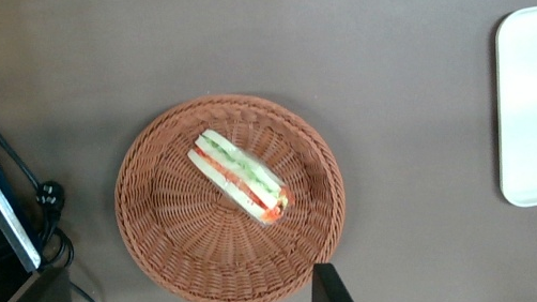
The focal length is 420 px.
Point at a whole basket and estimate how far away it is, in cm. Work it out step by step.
Location: (168, 244)
Edge pixels: (114, 201), (344, 201)
Size in the image = 344 - 114 = 230 px
Actual size ≈ 29.1 cm
Distance = focal length × actual size / size in the image = 420 × 29.1 / 230 = 53.1 cm
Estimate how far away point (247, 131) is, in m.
0.542
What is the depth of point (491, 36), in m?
0.525
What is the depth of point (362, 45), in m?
0.532
